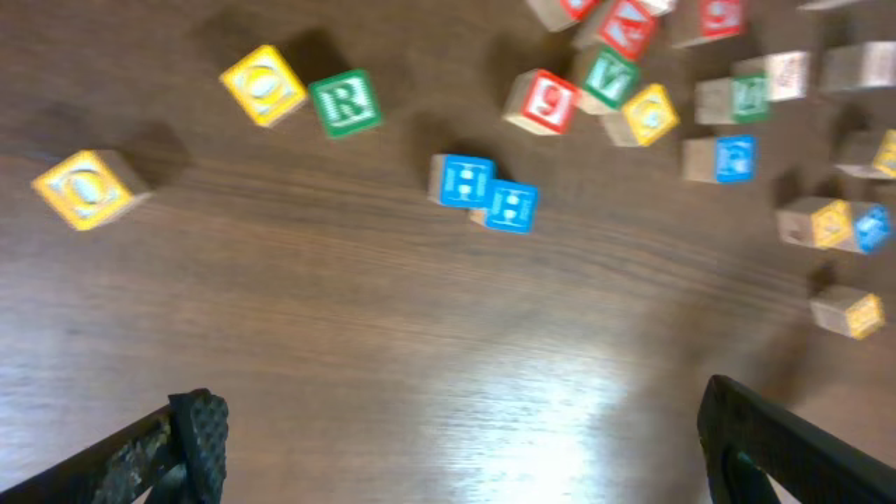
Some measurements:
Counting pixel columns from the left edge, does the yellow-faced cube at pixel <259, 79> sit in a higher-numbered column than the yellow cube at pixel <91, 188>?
yes
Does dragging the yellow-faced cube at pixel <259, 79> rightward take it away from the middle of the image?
no
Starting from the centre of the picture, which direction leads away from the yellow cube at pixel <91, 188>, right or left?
right
